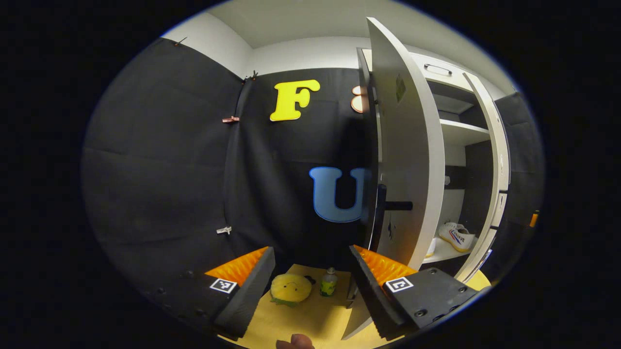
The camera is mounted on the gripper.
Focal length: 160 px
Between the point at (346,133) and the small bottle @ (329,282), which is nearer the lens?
The small bottle @ (329,282).

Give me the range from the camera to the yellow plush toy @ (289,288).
0.476 meters.

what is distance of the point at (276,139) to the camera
0.829 meters.

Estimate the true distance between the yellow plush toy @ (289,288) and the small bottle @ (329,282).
0.169 meters.

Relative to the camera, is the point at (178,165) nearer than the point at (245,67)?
Yes.

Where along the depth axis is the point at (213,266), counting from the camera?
0.590 meters.

